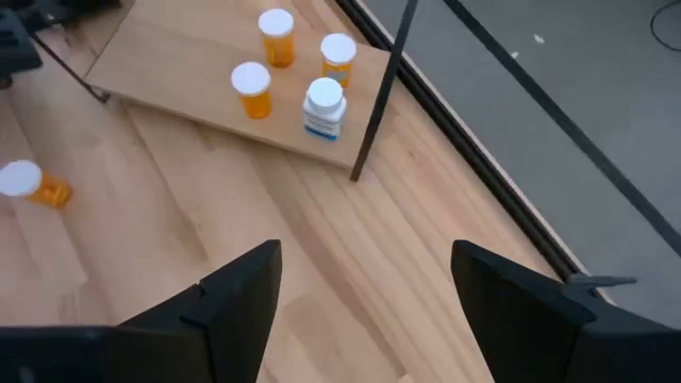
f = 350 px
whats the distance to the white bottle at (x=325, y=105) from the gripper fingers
30.6 centimeters
